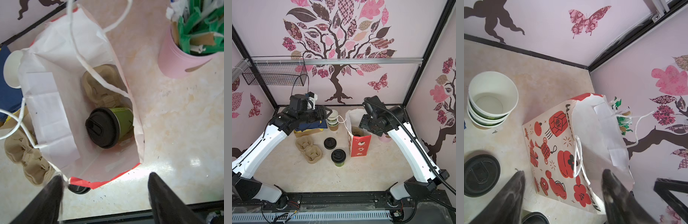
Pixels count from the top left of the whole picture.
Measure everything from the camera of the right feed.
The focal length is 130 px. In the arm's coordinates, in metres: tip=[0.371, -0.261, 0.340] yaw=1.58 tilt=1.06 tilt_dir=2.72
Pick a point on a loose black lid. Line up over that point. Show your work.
Loose black lid: pixel (479, 175)
Spot straight below the gripper: (489, 174)
Gap right in the image ≈ -0.021 m
Gap up in the image ≈ -0.002 m
Image right, in the arm's axes = (cos(yaw), sin(yaw)) = (cos(1.58), sin(1.58)) = (-0.009, 1.000)
Image up, in the arm's axes = (-sin(yaw), cos(yaw)) = (-1.000, -0.009)
Move = gap right * image right + gap up * image up = -0.021 * (-0.009, 1.000) + (-0.002) * (-1.000, -0.009) = (0.002, -0.021) m
Goal = tip + move = (0.371, -0.261) + (0.002, -0.021) = (0.373, -0.282) m
Length of the move = sqrt(0.002^2 + (-0.021)^2) = 0.021 m
Lined up before the move (within 0.02 m)? 0.021 >= 0.02, so no
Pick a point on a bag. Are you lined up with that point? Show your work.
Bag: pixel (555, 155)
Spot straight below the gripper: (489, 174)
Gap right in the image ≈ 0.110 m
Gap up in the image ≈ 0.036 m
Image right, in the arm's axes = (cos(yaw), sin(yaw)) = (cos(1.58), sin(1.58)) = (-0.009, 1.000)
Image up, in the arm's axes = (-sin(yaw), cos(yaw)) = (-1.000, -0.009)
Move = gap right * image right + gap up * image up = 0.110 * (-0.009, 1.000) + 0.036 * (-1.000, -0.009) = (-0.037, 0.110) m
Goal = tip + move = (0.371, -0.261) + (-0.037, 0.110) = (0.334, -0.151) m
Length of the move = sqrt((-0.037)^2 + 0.110^2) = 0.116 m
Lined up (within 0.02 m)? 0.116 >= 0.02, so no
